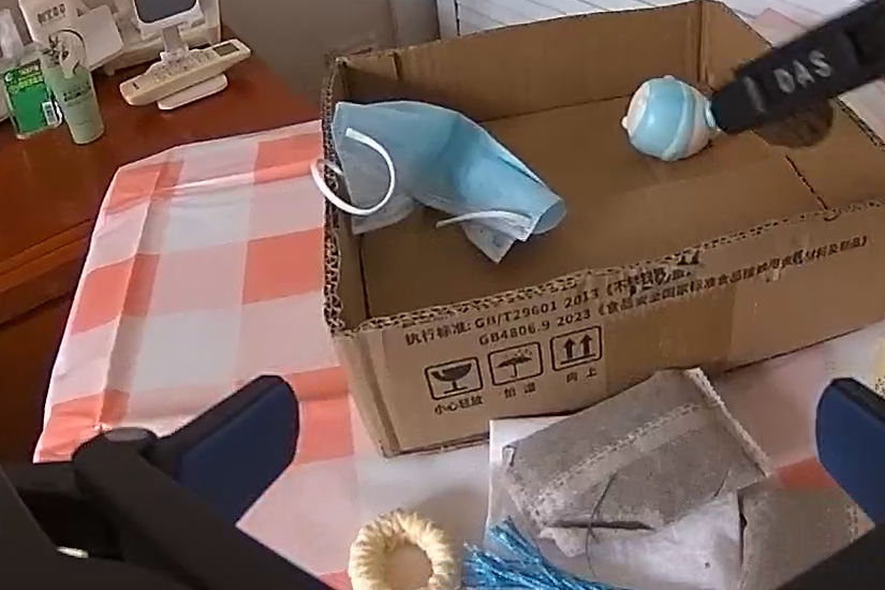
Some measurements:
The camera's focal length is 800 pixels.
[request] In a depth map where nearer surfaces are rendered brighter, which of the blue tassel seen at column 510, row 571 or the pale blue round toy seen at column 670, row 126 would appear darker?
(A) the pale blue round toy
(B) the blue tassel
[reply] A
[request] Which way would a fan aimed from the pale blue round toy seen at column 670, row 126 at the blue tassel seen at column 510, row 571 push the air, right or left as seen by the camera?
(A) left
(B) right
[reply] A
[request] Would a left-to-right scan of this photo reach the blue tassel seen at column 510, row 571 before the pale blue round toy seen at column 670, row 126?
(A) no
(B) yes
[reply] B
